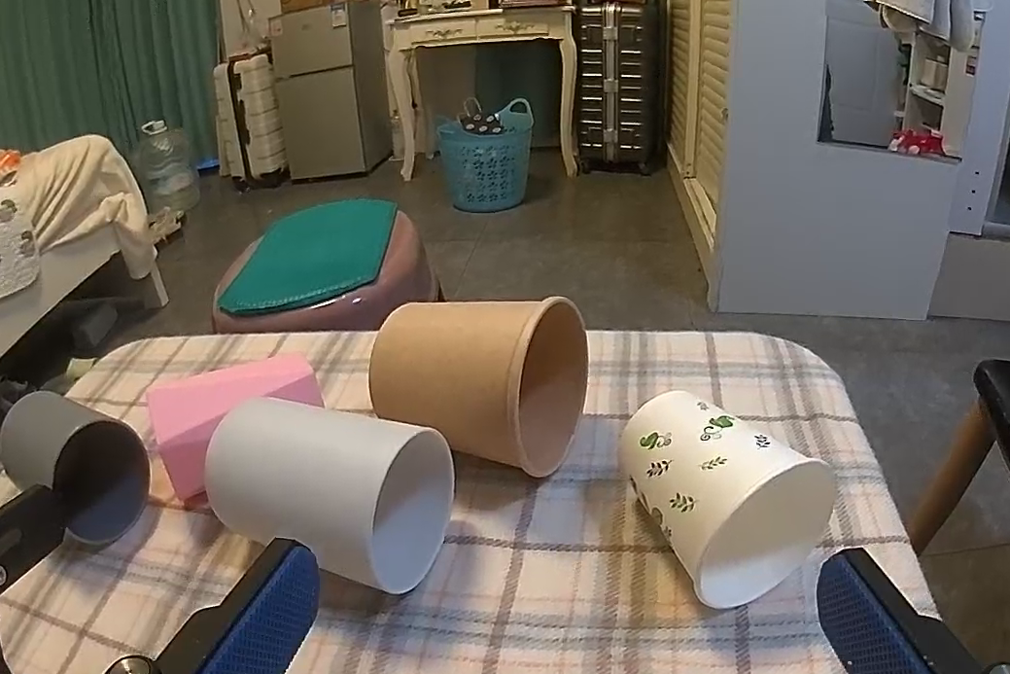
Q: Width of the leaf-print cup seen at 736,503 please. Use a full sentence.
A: In reality, the leaf-print cup seen at 736,503 is 6.0cm wide.
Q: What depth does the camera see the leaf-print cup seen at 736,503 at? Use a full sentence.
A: The leaf-print cup seen at 736,503 appears at a camera distance of 19.9cm.
